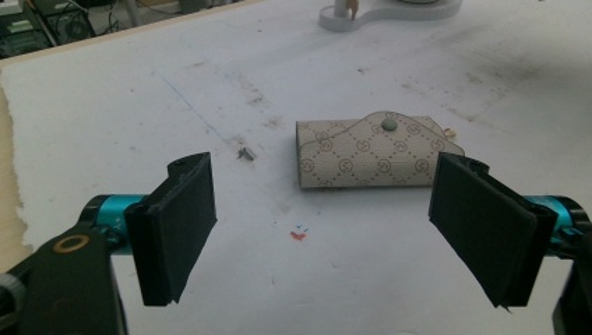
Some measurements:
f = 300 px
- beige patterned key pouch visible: true
